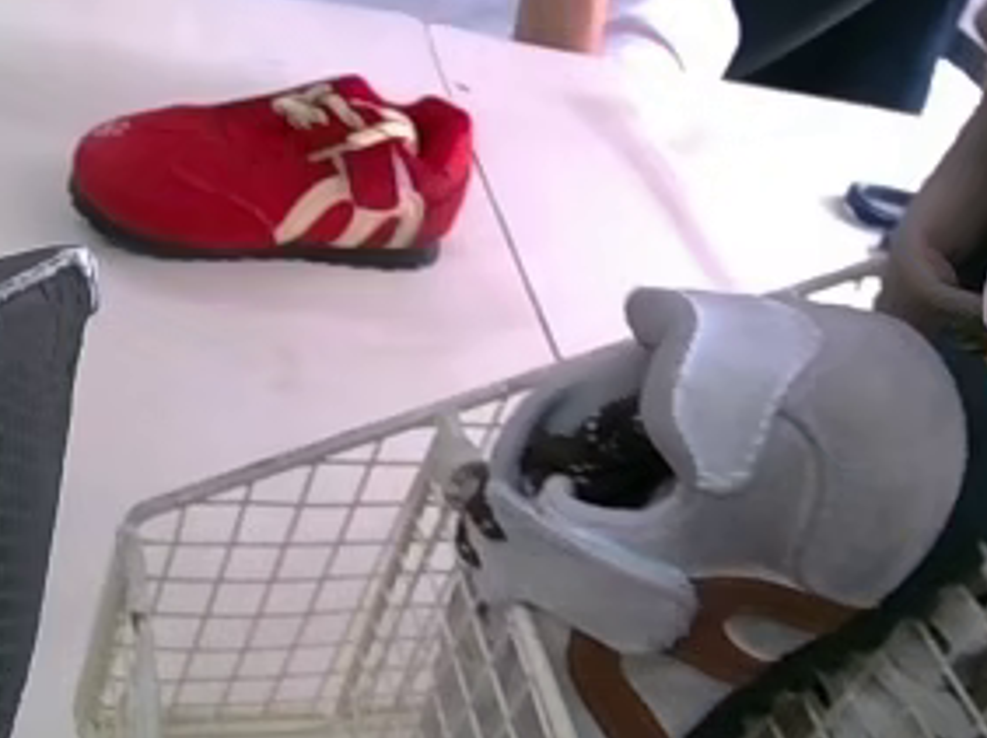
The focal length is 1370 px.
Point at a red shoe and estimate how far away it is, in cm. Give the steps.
Location: (337, 176)
Endpoints: (76, 158), (467, 178)
Size in the image = sqrt((467 - 76)**2 + (178 - 158)**2) = 392 px
Physical size ~ 16.0 cm
Distance from the camera = focal length * physical size / size in the image = 1370 * 16.0 / 392 = 55.9 cm
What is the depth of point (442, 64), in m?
0.80
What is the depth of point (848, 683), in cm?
26.9
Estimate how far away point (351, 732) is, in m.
0.37
